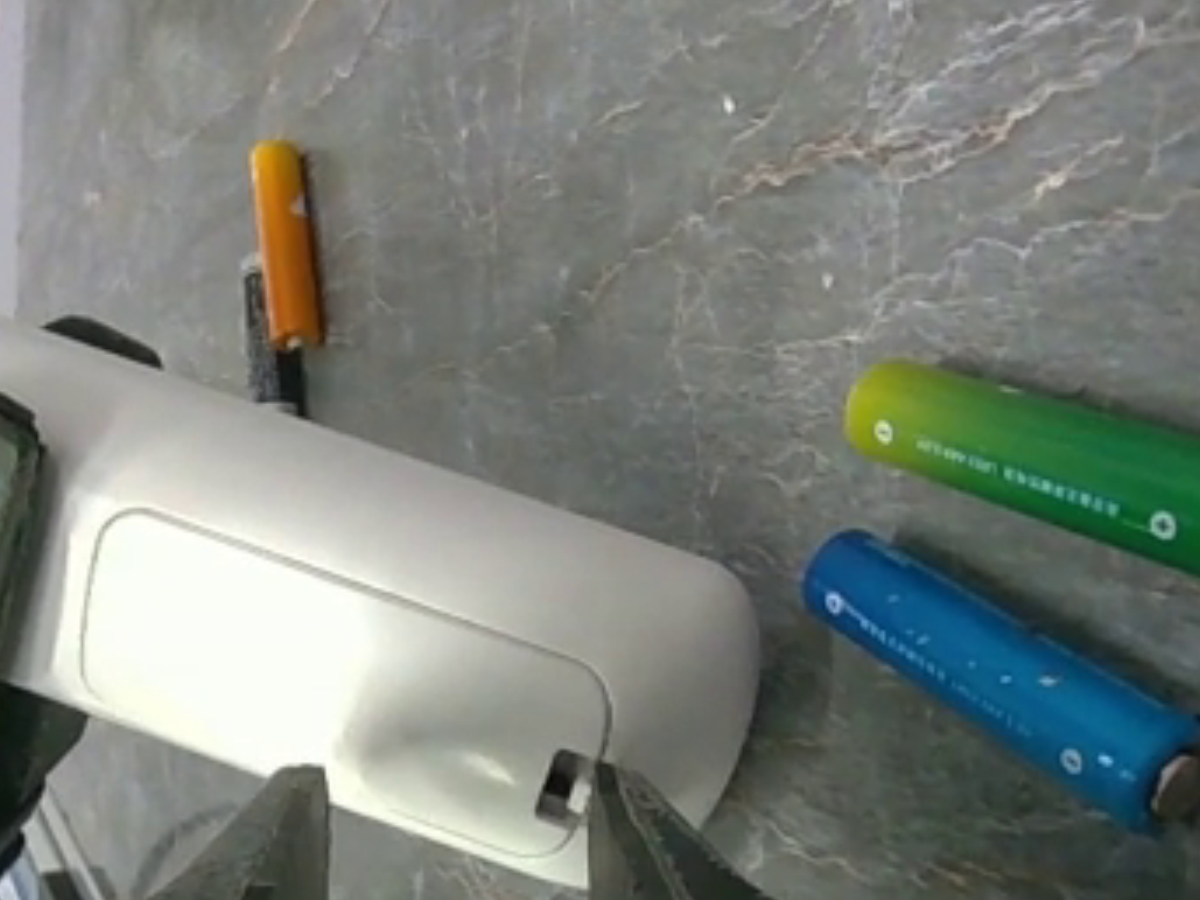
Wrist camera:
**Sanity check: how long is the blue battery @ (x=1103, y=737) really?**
Somewhere around 0.042 meters.

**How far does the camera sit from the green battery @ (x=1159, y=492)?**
Approximately 0.105 meters.

